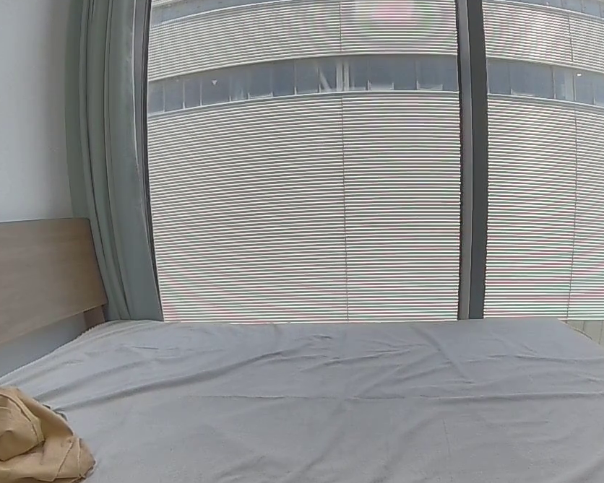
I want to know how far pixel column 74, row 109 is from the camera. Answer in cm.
Roughly 159.6 cm.

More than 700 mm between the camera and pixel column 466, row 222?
yes

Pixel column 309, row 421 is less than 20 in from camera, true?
no

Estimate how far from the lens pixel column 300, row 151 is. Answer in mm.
Somewhere near 1607 mm.

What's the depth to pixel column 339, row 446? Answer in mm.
Maybe 582 mm.

